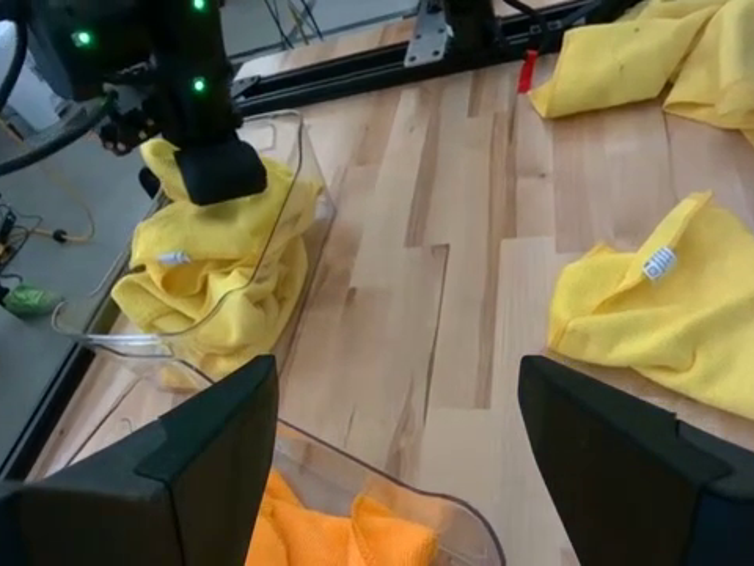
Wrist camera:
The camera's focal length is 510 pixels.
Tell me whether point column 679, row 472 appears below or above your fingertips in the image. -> Below.
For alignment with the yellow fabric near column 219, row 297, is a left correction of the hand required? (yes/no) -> Yes.
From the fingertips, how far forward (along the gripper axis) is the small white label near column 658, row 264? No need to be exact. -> 21 cm.
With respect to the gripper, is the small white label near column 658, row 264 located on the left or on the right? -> Right.
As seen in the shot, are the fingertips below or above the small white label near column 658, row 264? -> Below.
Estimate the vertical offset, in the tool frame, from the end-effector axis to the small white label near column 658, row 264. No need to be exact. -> Down 4 cm.
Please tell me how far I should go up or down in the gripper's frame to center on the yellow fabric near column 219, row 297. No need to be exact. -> Down 9 cm.
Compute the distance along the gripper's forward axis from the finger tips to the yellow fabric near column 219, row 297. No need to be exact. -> 28 cm.
